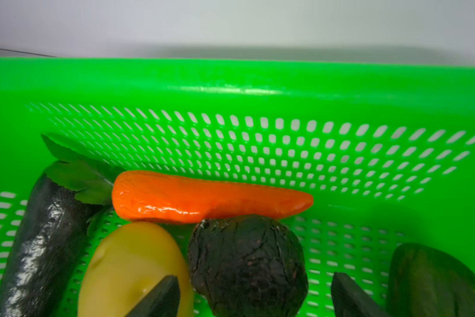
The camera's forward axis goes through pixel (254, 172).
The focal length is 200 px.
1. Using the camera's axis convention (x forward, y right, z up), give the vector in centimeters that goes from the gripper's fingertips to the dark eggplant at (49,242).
(4.3, -14.0, 0.4)
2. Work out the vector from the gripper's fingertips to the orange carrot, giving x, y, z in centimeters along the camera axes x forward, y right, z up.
(3.9, -6.7, 3.4)
